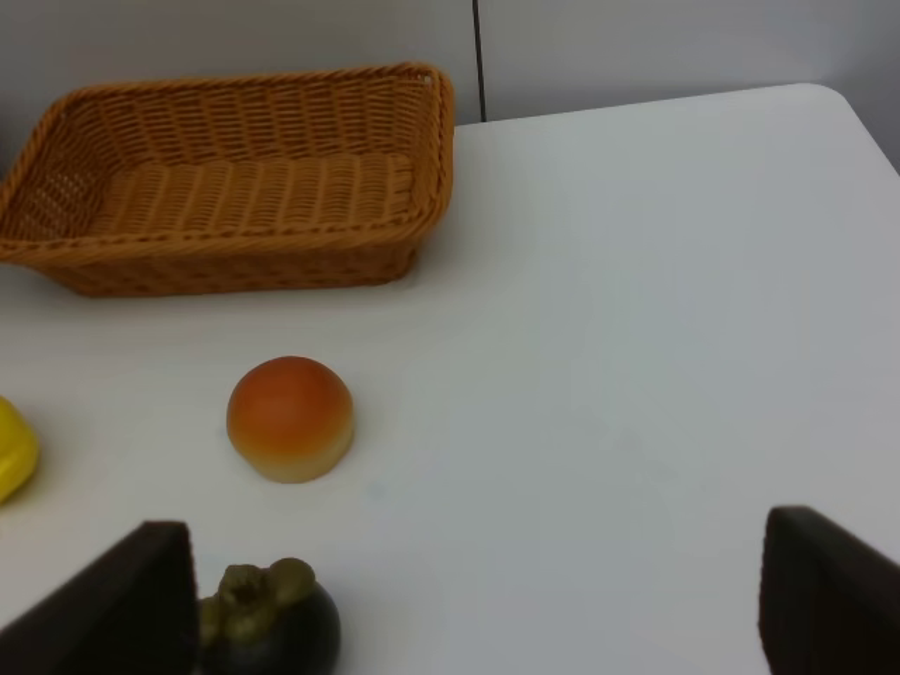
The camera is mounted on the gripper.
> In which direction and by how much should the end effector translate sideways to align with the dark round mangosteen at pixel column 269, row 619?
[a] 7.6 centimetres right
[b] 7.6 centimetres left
b
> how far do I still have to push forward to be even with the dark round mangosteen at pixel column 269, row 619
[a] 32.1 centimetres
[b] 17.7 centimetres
b
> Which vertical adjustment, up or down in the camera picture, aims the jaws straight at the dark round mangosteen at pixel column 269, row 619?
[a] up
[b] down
b
